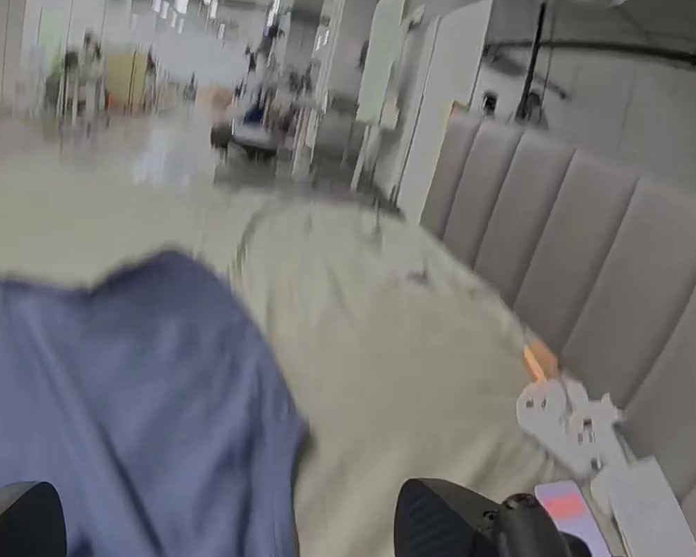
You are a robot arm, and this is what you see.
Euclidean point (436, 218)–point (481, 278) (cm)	26.6
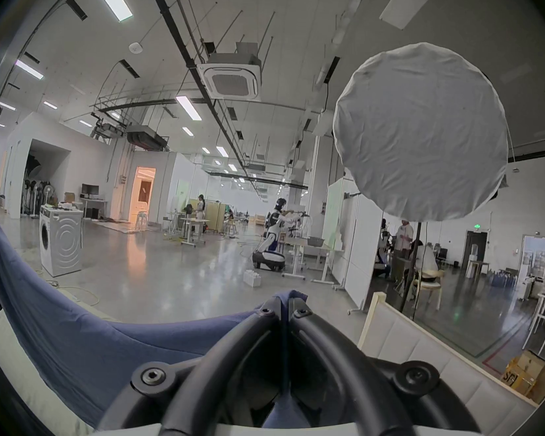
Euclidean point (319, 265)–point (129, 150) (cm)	817.3
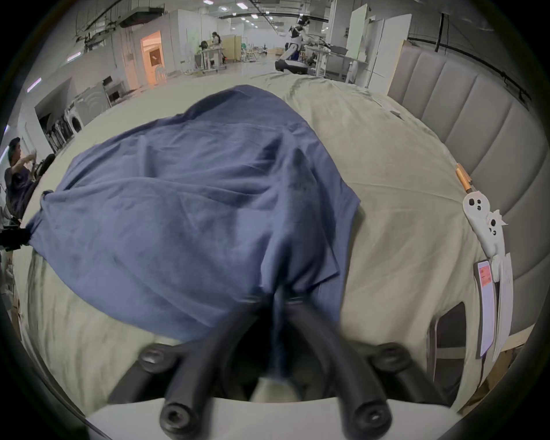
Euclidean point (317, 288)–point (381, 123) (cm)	40.0
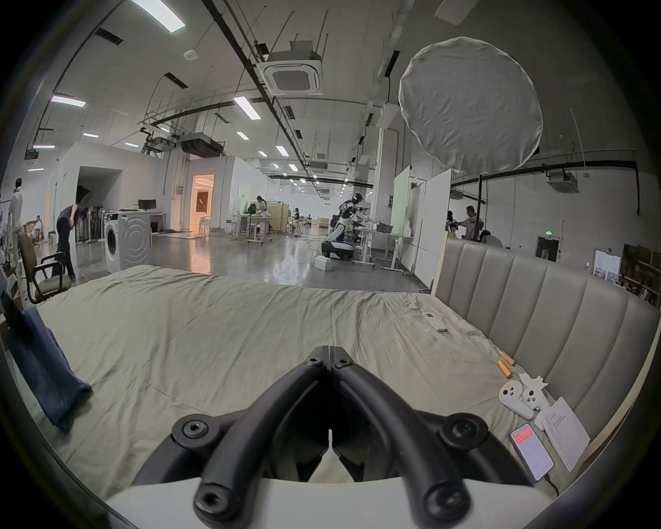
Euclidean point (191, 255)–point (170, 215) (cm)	394.6
